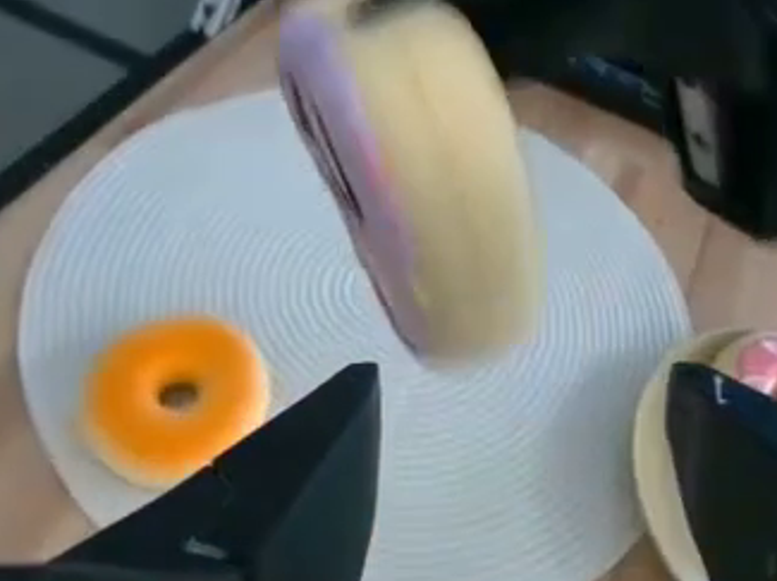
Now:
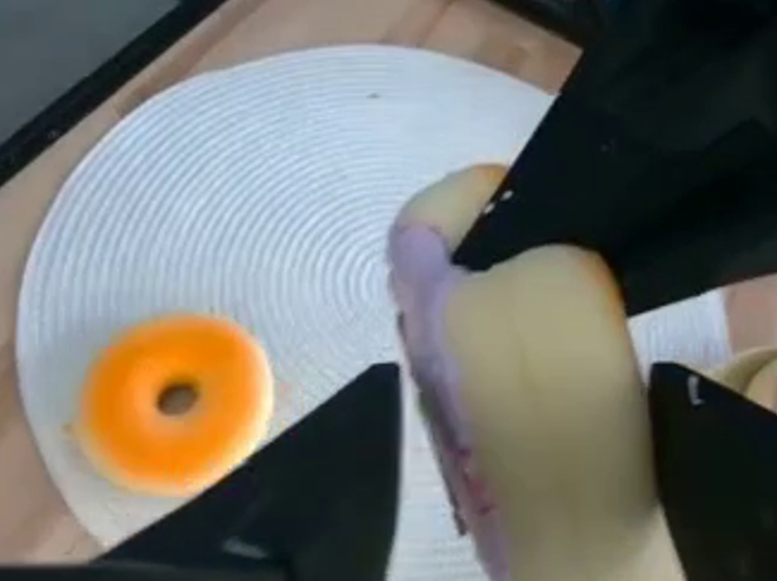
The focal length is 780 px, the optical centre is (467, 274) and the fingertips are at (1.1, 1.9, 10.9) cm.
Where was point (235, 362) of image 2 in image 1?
[233, 358]
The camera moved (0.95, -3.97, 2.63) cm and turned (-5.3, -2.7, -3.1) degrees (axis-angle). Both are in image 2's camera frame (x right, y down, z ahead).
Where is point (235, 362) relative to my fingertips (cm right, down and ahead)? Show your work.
Same point in image 1: (233, 358)
Lens distortion: small
Corrected for the turn = (233, 358) rotated by (5.3, 2.7, 3.1) degrees = (271, 273)
Disparity in y = 273 - 362 = -89 px
Pixels from centre = 273 - 274 = -1 px
Depth = (focal length · move down - pixels from centre · move ahead) / disparity = (780 · (-3.97) - (-1) · 2.63) / (-89) = (-3096.6 - (-2.63)) / (-89) = -3093.97 / (-89) = 34.8 cm
Right of the camera = (x - centre x) · depth / focal length = (235 - 467) · 34.8 / 780 = -10.4 cm
Down from the camera = (y - centre y) · depth / focal length = (362 - 274) · 34.8 / 780 = 3.9 cm
From the fingertips = (right, down, depth) - fingertips = (-10.4, 3.9, 34.8) - (1.1, 1.9, 10.9) = (-11.5, 2.0, 23.9) cm
Between the fingers? no
